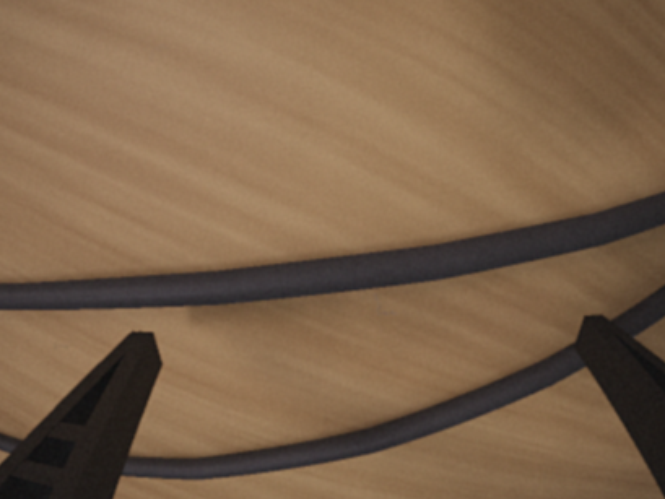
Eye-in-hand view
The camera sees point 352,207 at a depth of 0.075 metres.
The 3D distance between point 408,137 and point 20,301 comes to 0.089 metres.
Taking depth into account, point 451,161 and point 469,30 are 0.023 metres apart.
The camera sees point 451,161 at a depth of 0.072 metres.
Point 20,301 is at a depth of 0.078 metres.
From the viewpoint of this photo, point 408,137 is 0.070 metres away.
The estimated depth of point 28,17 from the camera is 0.059 metres.
